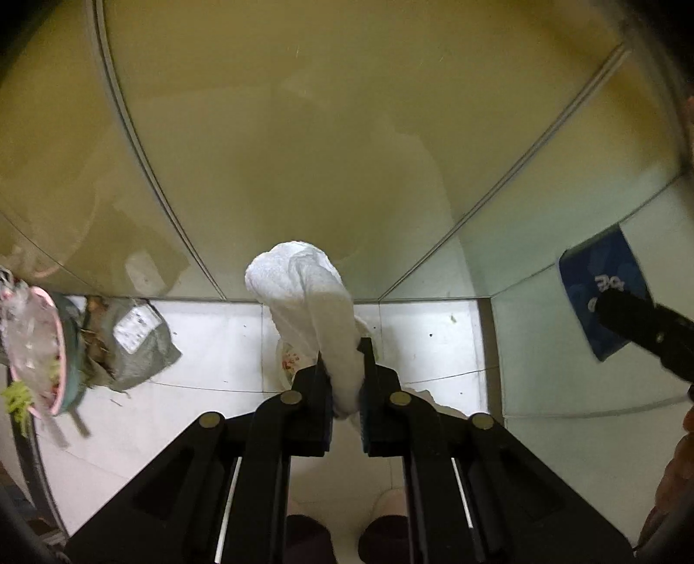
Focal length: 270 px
* **which farther the point at (519, 157) vs the point at (377, 285):** point at (377, 285)
* **Euclidean the point at (528, 249)–the point at (417, 381) (cm):** 38.9
* **the point at (149, 323) depth estimate (cm):** 45.8
* **sensor-to-point at (263, 121) distance (cm):** 16.0
* **distance between the point at (468, 383) and the point at (519, 157) (cm):** 59.2
* **depth order the point at (468, 383) vs the point at (528, 249) - farther:** point at (468, 383)
* **measured distance the point at (149, 323) to the point at (377, 285) (cm):** 49.9
* **the point at (417, 381) observed depth (cm):** 59.0
